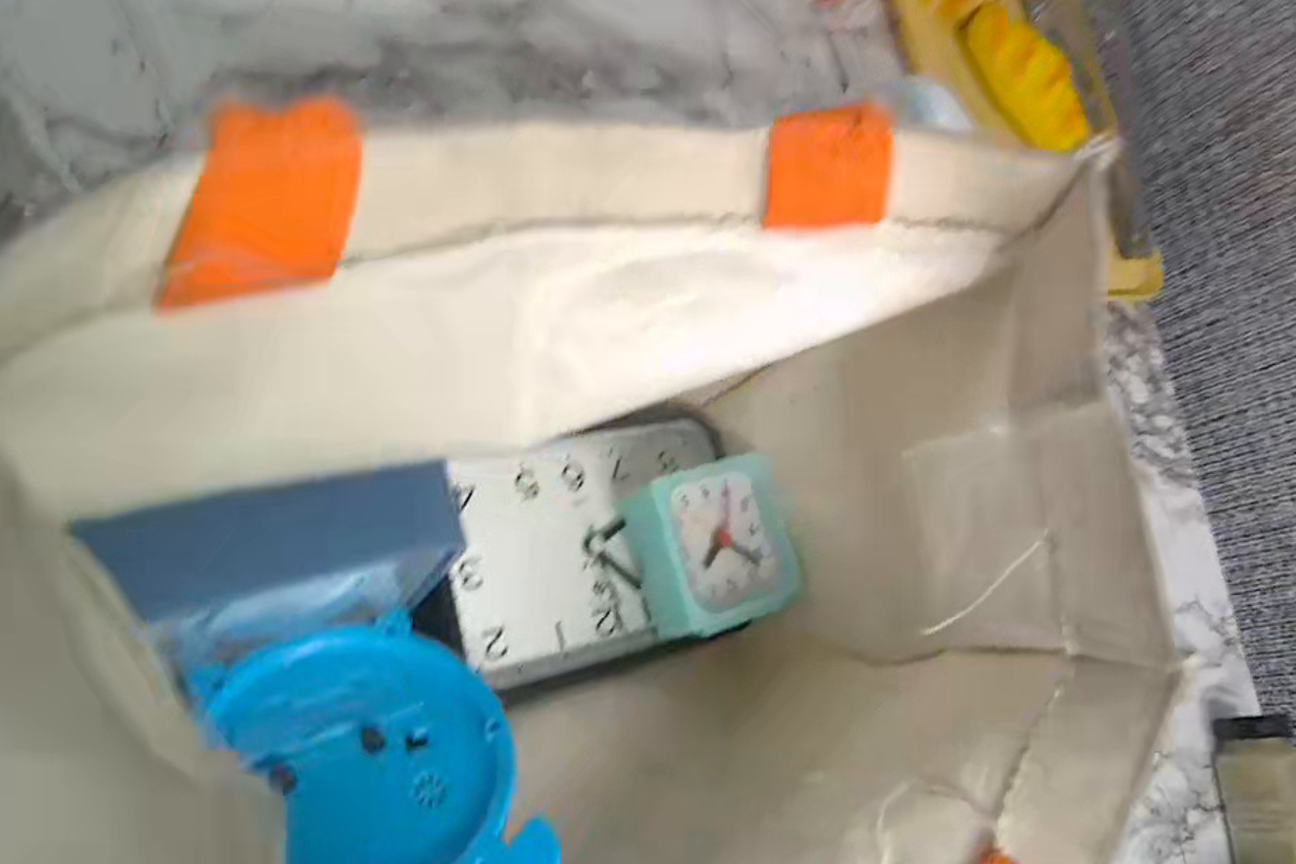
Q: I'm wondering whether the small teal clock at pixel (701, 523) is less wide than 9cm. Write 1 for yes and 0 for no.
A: 1
